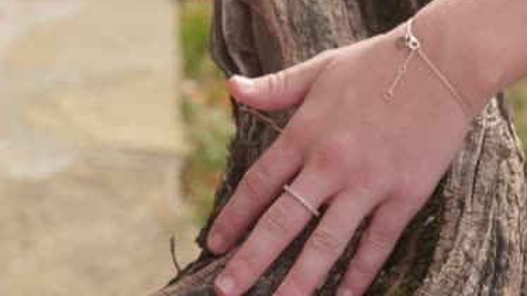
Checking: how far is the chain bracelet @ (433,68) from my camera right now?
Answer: 68.0 cm
